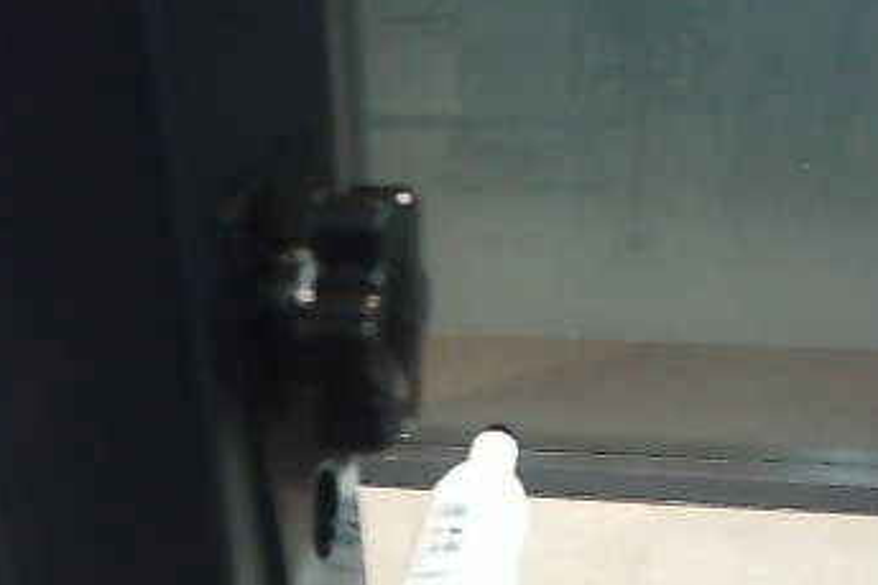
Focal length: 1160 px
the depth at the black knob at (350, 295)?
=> Roughly 8.8 centimetres
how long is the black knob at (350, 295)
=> Roughly 2.2 centimetres
